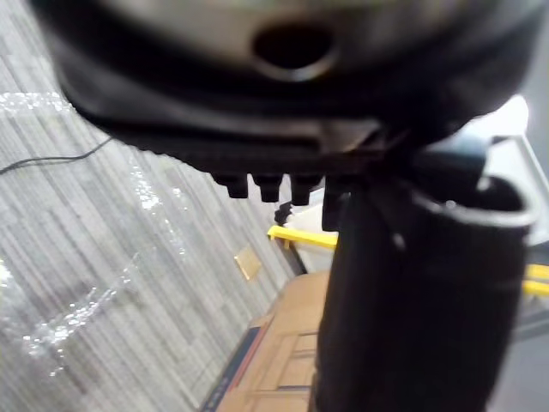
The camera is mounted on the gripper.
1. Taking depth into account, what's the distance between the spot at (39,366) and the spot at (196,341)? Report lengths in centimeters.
Around 40 cm
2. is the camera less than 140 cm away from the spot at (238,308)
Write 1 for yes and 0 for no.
1
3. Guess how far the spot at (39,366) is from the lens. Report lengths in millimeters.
Around 535 mm
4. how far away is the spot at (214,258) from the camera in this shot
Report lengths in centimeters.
Around 103 cm
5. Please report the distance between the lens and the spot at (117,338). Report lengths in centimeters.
Around 68 cm
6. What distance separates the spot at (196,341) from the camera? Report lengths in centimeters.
Around 85 cm
